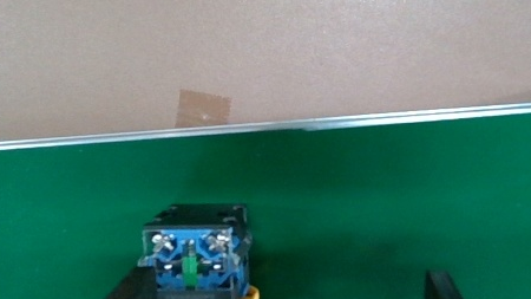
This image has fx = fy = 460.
I want to know the distance between the gripper fingertips and the button near x=195, y=261. I need it in centimeters.
3.6 cm
